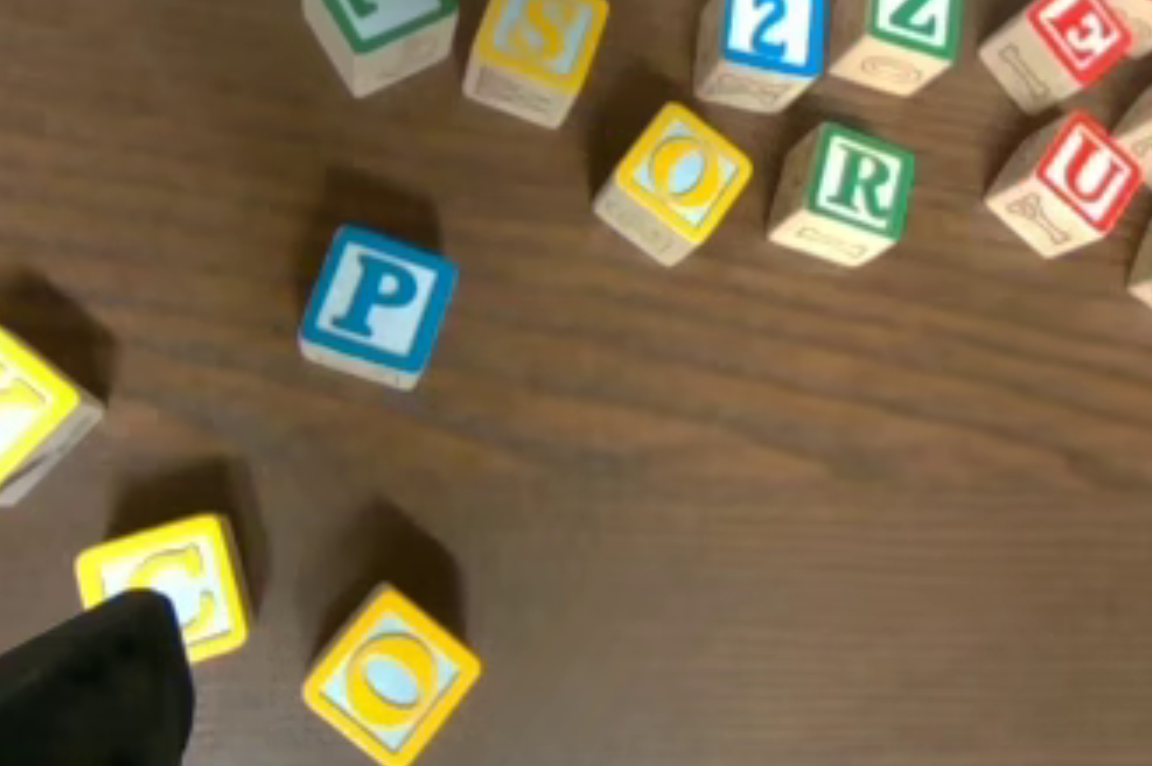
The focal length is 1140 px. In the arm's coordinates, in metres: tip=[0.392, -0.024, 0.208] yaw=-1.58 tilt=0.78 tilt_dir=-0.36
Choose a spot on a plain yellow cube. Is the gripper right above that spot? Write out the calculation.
Plain yellow cube: at (176, 557)
Spot straight below the gripper: (445, 595)
Gap right in the image ≈ -0.062 m
Gap up in the image ≈ 0.008 m
Image right, in the arm's axes = (cos(yaw), sin(yaw)) = (cos(-1.58), sin(-1.58)) = (-0.009, -1.000)
Image up, in the arm's axes = (-sin(yaw), cos(yaw)) = (1.000, -0.009)
Move = gap right × image right + gap up × image up = -0.062 × (-0.009, -1.000) + 0.008 × (1.000, -0.009) = (0.009, 0.062) m
New position = tip + move = (0.392, -0.024) + (0.009, 0.062) = (0.401, 0.038) m
Distance to move = √(0.009² + 0.062²) = 0.063 m
Lined up (within 0.02 m)? 0.063 ≥ 0.02, so no
